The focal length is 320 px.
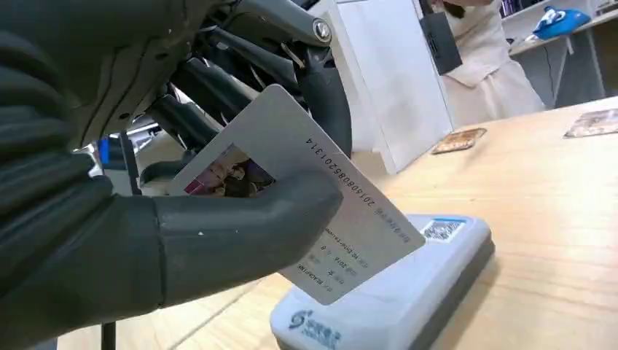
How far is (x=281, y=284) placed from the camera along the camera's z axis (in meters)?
0.27

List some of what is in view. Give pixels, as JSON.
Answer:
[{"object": "sensor", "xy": [394, 292]}]

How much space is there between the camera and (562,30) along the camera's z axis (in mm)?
1877

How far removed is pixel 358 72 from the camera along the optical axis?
398mm

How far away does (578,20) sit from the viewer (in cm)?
186.2

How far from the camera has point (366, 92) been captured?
404 millimetres
